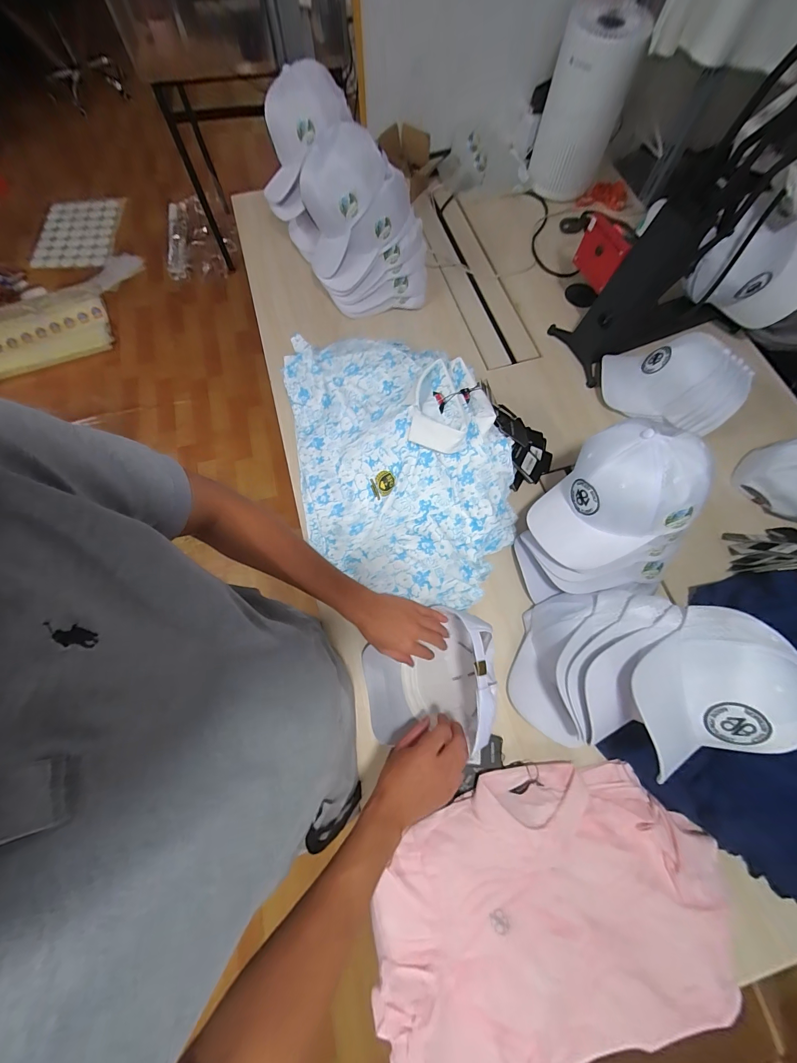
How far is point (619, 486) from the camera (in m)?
0.51
